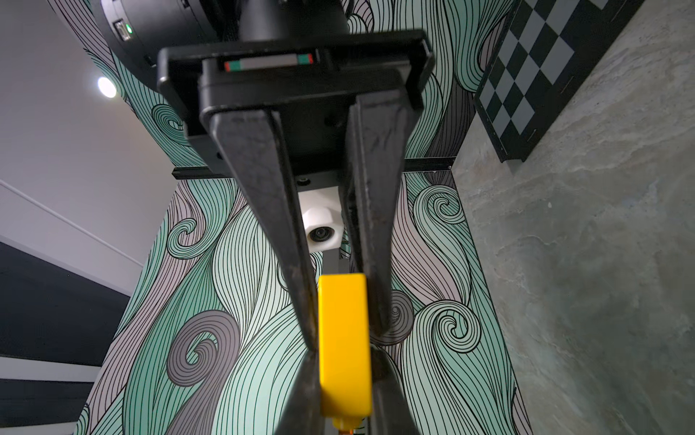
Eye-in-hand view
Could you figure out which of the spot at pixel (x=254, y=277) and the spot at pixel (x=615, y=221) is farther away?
spot at pixel (x=254, y=277)
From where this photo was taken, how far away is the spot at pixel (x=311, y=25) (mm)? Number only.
81
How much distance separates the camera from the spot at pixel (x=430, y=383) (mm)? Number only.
538
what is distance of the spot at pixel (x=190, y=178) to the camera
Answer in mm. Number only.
889
